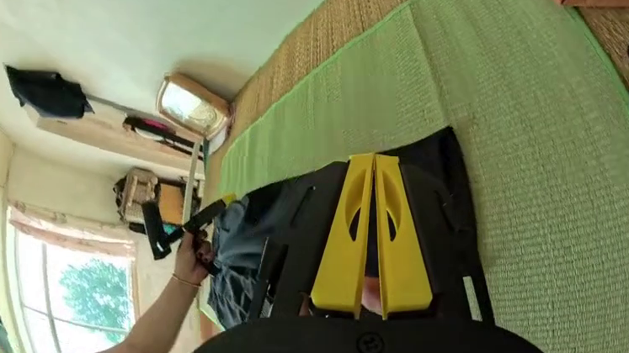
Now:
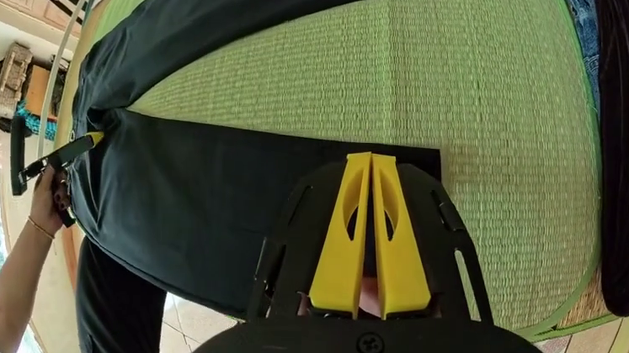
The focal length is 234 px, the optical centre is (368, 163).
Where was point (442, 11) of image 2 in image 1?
hidden
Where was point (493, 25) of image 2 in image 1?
hidden
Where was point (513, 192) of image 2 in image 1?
out of view
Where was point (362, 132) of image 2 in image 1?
out of view
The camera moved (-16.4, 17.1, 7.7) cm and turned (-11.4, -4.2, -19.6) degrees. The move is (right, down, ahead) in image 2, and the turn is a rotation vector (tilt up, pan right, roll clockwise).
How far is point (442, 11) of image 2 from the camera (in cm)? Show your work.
Same point in image 1: hidden, so can't triangulate
Depth ≈ 20.1 cm
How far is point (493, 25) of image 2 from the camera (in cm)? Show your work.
Same point in image 1: hidden, so can't triangulate
Depth ≈ 19.2 cm
